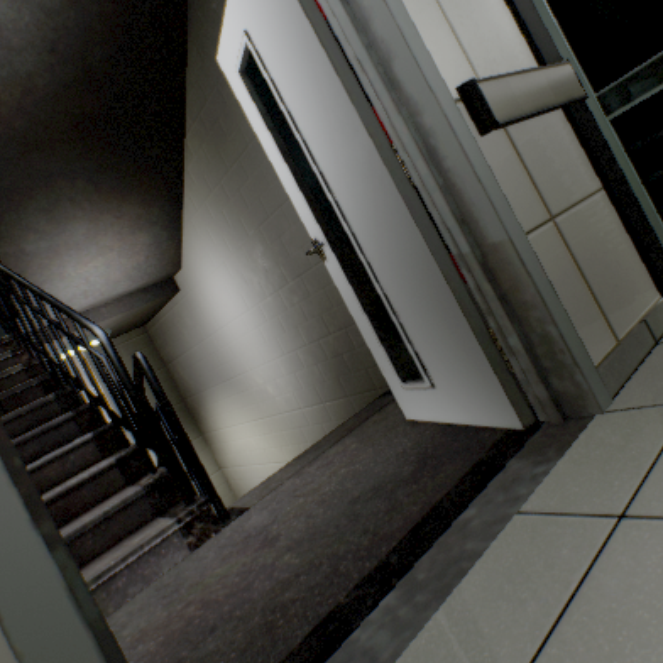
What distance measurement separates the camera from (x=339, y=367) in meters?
4.24

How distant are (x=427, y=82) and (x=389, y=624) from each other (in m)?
1.49

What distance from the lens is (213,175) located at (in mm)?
4427

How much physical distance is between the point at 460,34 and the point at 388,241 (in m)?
0.79

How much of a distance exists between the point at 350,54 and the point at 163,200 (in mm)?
3431

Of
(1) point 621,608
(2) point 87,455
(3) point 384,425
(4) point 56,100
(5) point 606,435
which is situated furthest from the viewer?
(4) point 56,100

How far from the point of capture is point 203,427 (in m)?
7.20

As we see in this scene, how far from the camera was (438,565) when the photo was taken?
1403mm

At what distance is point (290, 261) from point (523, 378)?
101 inches

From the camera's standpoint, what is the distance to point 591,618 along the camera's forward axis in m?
0.97

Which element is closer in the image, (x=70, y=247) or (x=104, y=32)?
(x=104, y=32)

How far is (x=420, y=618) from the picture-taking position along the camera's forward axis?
1.25 m

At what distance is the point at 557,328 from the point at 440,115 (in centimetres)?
77

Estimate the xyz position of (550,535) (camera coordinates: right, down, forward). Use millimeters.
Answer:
(509, 461, 1256)

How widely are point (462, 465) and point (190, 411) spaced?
233 inches

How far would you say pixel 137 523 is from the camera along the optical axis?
2.86m

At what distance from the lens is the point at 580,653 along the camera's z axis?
0.92m

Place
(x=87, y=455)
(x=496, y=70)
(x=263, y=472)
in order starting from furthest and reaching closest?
(x=263, y=472) → (x=87, y=455) → (x=496, y=70)

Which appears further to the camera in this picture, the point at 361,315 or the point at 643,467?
the point at 361,315

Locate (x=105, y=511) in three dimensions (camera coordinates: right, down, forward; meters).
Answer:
(-1.05, 0.83, 2.77)

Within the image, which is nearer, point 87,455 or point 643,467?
point 643,467

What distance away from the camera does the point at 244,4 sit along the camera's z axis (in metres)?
2.14

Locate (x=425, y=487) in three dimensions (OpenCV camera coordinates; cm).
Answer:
(33, 52, 189)
